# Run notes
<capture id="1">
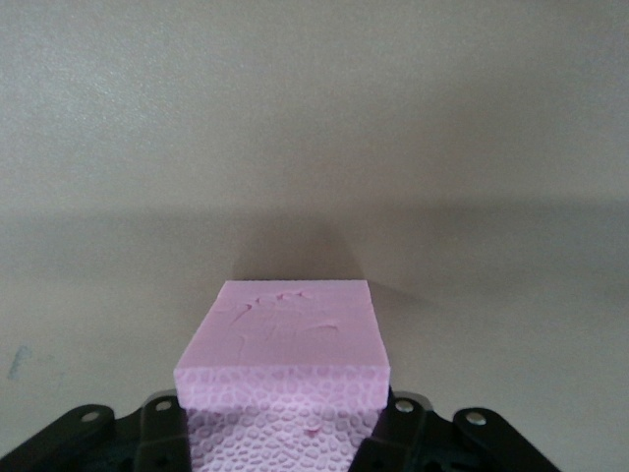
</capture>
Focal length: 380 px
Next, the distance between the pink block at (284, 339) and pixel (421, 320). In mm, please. 72 mm
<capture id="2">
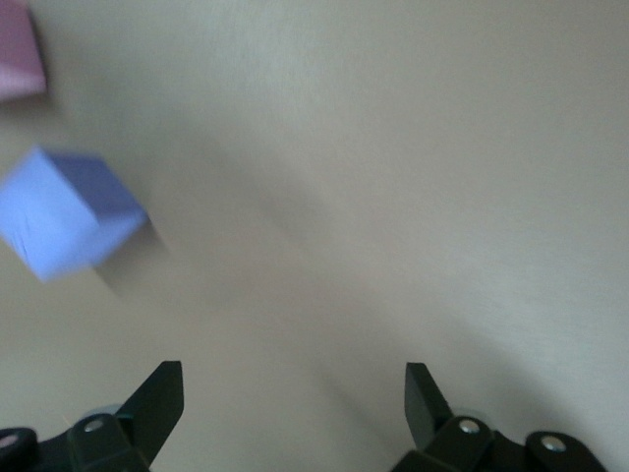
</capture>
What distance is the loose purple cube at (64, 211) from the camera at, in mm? 239 mm
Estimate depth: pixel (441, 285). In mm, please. 283 mm
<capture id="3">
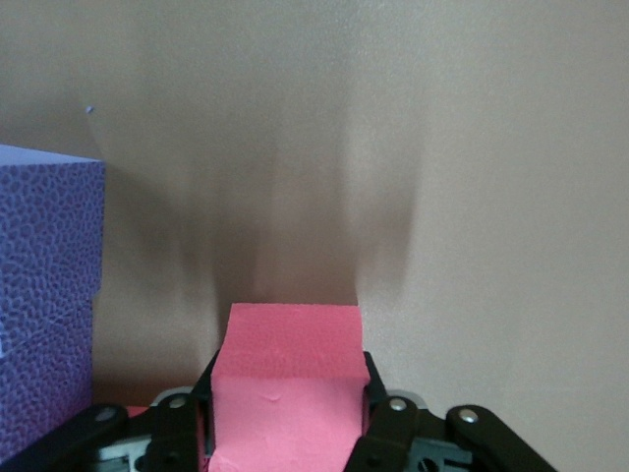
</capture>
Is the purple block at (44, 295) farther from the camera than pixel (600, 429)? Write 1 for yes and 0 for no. 0
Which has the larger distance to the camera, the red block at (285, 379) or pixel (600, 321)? pixel (600, 321)
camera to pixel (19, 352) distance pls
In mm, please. 128 mm
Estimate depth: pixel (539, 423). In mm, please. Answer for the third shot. 195 mm
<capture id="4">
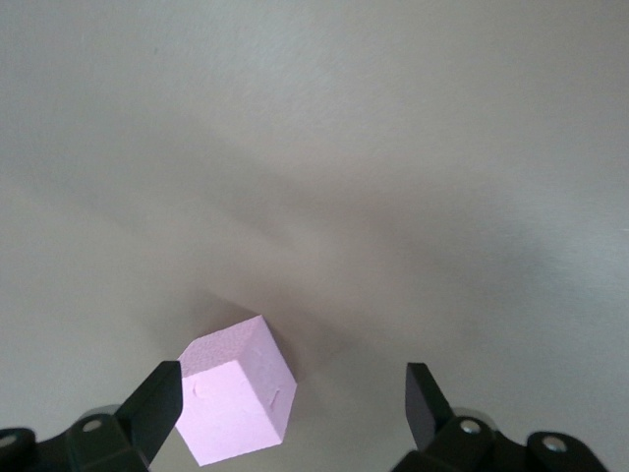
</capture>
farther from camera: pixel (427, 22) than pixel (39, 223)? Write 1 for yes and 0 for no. 0
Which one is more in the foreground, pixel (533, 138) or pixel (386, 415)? pixel (533, 138)
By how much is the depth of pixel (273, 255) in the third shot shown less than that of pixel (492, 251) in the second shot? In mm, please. 105 mm
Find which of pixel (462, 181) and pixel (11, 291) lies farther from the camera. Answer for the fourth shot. pixel (11, 291)
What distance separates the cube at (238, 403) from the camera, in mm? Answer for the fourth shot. 224 mm
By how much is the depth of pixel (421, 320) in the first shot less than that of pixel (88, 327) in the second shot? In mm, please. 154 mm
